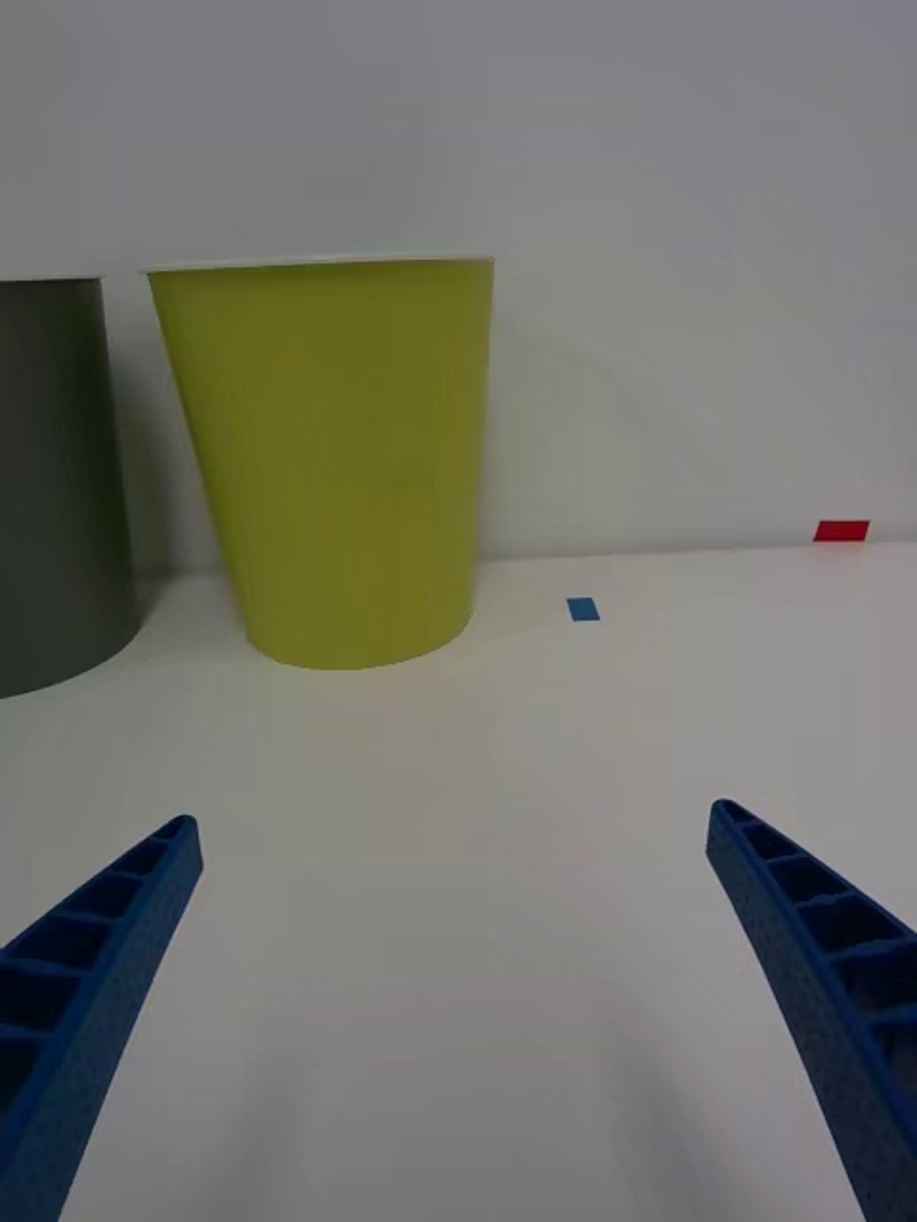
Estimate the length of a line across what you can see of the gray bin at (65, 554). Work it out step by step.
Actual size ≈ 22.8 cm
Opposite edges: (69, 281), (69, 676)
Apparent size = 676 - 281 = 395 px
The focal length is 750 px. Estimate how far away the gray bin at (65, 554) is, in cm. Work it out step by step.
Depth = focal length × actual size / apparent size = 750 × 22.8 / 395 = 43.3 cm
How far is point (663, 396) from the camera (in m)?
0.578
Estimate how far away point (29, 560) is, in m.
0.420
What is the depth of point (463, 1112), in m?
0.217
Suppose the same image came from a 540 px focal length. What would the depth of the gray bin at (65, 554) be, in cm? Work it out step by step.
Depth = focal length × actual size / apparent size = 540 × 22.8 / 395 = 31.2 cm
